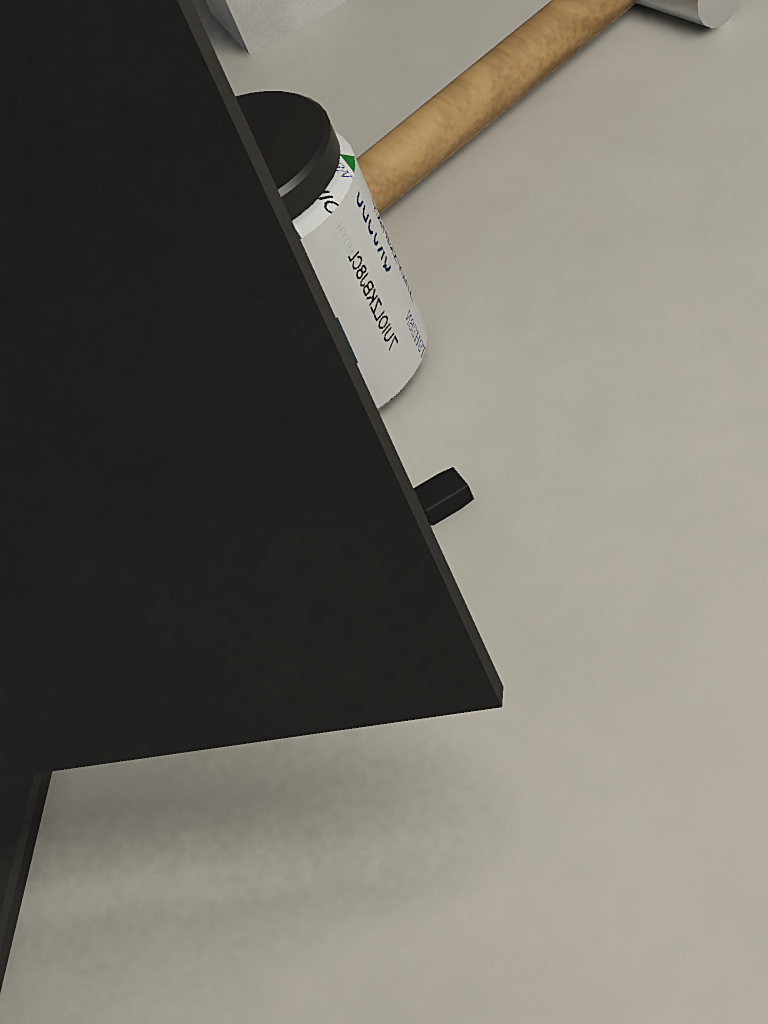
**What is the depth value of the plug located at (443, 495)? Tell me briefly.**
Maybe 85.7 centimetres.

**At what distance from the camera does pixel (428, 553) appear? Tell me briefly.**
Around 64.4 centimetres.

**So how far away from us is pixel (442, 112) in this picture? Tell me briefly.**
Depth: 100.3 centimetres.

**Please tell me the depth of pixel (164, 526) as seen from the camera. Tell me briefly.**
Maybe 64.6 centimetres.

